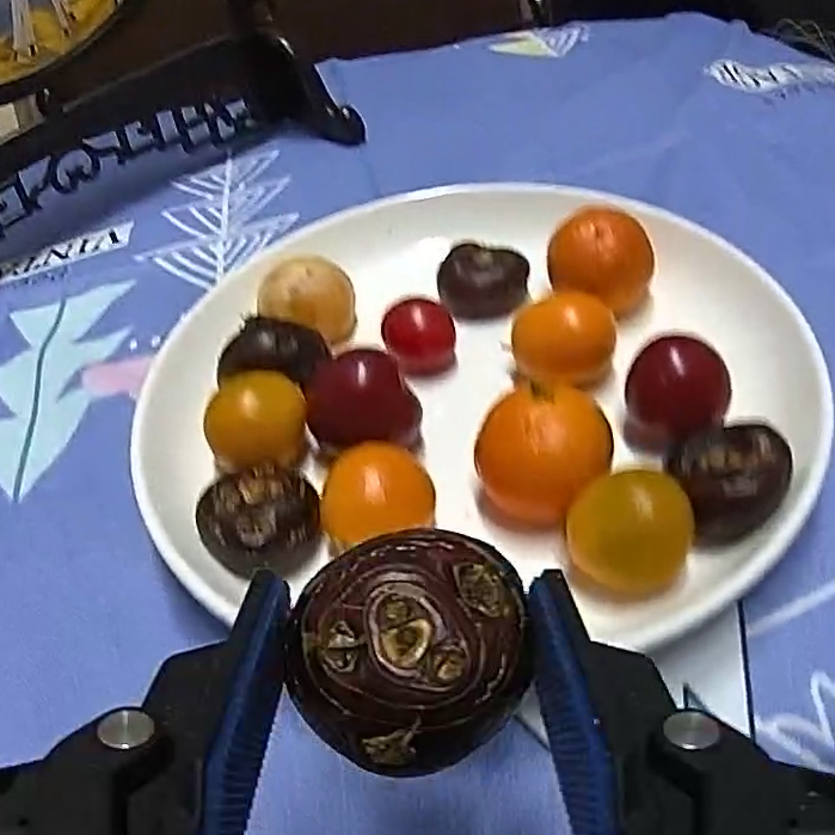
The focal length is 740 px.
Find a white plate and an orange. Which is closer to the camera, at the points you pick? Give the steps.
White plate: at (392, 247), depth ≈ 34.9 cm
Orange: at (597, 252), depth ≈ 28.4 cm
Compare the depths: 28.4 < 34.9
Closer to the camera: orange
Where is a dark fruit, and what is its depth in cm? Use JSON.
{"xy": [405, 657], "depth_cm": 10.4}
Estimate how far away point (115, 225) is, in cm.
48.0
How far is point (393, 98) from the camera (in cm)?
57.0
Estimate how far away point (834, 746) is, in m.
0.166
